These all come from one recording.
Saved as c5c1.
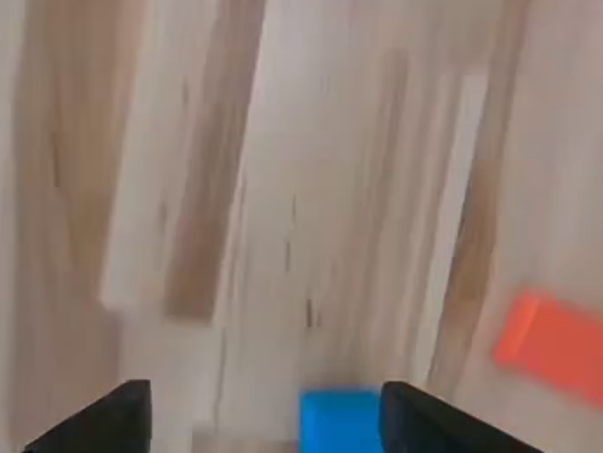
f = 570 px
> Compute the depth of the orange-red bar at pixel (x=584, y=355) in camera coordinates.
0.214 m
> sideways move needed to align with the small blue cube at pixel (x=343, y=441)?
Right by 0.032 m
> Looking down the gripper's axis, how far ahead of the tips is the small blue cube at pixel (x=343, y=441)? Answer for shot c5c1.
0.078 m
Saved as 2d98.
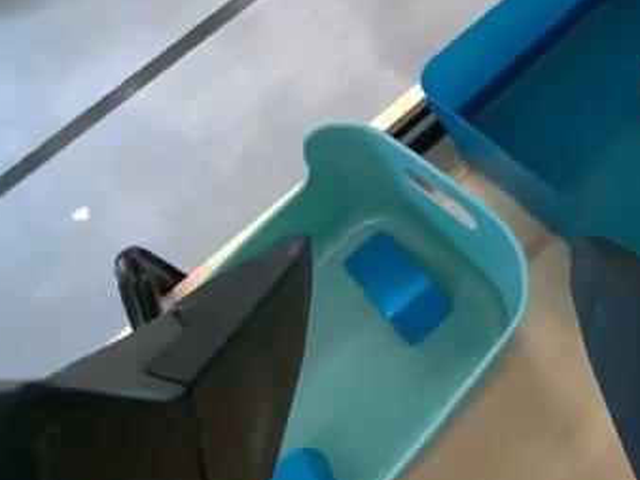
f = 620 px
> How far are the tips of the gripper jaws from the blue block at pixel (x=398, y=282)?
0.217 m
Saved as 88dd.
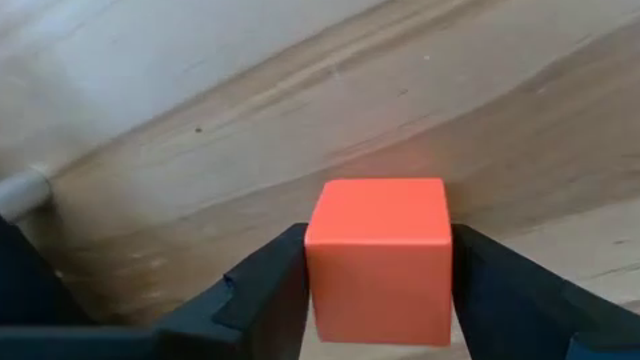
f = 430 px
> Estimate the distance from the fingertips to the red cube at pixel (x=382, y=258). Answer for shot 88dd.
0.021 m
